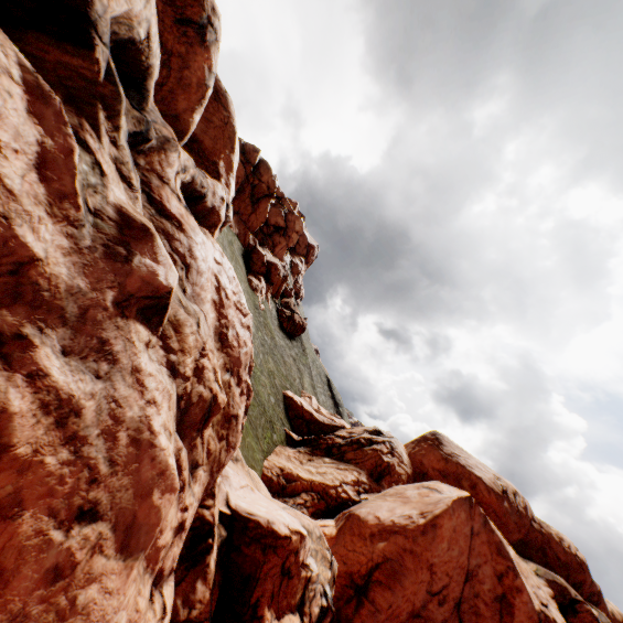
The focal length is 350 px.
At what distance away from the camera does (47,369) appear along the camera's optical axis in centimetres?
269

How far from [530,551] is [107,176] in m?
46.2

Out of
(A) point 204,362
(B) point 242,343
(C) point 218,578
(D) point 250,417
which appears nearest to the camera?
(A) point 204,362

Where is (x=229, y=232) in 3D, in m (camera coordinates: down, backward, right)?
(-11.78, -52.97, -12.38)

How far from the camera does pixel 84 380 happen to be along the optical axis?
9.92 ft

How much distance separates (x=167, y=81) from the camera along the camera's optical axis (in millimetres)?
6134

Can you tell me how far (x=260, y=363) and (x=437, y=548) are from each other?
93.5 feet

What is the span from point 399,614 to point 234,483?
14.1 m

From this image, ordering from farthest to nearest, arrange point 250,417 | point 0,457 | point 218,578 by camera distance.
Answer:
1. point 250,417
2. point 218,578
3. point 0,457

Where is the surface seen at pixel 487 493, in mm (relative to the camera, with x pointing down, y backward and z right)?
(17720, -34202, 17012)

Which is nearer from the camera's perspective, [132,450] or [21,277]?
[21,277]

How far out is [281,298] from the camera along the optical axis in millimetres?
69790

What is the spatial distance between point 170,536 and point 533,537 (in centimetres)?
4283

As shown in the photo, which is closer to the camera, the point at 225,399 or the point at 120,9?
the point at 120,9

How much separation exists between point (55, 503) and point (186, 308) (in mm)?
2578

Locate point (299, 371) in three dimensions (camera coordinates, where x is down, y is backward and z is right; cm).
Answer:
(1020, -5928, -221)

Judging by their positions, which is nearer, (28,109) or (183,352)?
(28,109)

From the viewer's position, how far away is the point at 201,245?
214 inches

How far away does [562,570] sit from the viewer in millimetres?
34238

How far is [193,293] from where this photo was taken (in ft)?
17.2

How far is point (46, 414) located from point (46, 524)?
0.96 meters

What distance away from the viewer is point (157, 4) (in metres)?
5.53

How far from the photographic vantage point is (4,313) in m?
2.52
